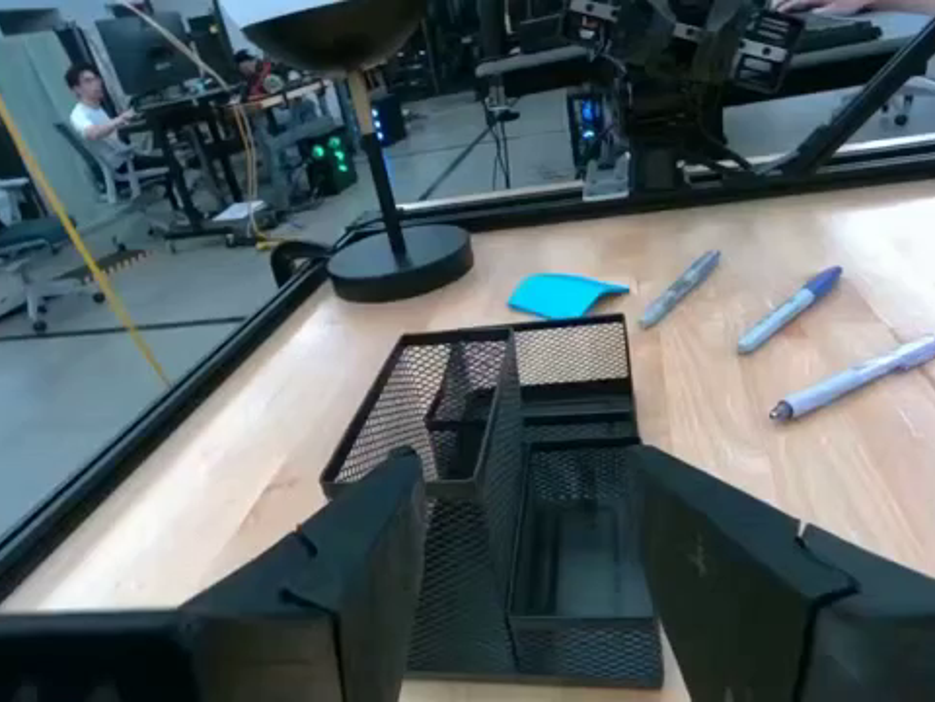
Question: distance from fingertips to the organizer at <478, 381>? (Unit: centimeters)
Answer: Something like 20.7cm.

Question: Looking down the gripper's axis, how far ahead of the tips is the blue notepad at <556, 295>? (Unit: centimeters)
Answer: The blue notepad at <556, 295>: 43.0cm.

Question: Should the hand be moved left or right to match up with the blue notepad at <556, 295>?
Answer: Going by the photo, right.

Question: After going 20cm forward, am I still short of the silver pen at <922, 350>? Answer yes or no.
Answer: Yes.

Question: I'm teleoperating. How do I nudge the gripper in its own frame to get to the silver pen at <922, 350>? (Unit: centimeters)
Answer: In the gripper's own frame, the offset from the fingertips to the silver pen at <922, 350> is 26.1cm to the right, 6.6cm down and 25.3cm forward.

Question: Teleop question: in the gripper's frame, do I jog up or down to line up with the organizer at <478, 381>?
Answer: To aim directly at the organizer at <478, 381>, the end effector must shift, in its own frame, down.

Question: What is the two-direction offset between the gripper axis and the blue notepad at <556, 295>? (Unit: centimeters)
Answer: Move the gripper 6.8cm to the right and 7.9cm down.

